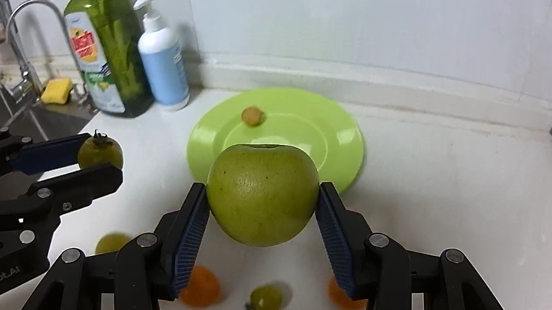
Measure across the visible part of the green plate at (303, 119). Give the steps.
Real span ≈ 22.1 cm
Endpoints: (192, 131), (362, 143)
Span in pixels = √((362 - 192)² + (143 - 131)²) = 170 px
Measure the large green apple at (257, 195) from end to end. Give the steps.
Real span ≈ 4.5 cm
Endpoints: (207, 195), (317, 195)
Span in pixels = 317 - 207 = 110 px
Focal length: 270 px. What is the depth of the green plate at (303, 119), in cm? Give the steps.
Depth = focal length · real span / span in pixels = 270 · 22.1 / 170 = 35.1 cm
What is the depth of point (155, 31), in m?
0.35
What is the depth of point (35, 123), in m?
0.46
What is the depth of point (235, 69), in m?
0.43
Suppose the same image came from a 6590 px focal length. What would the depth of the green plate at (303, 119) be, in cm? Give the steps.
Depth = focal length · real span / span in pixels = 6590 · 22.1 / 170 = 856.7 cm
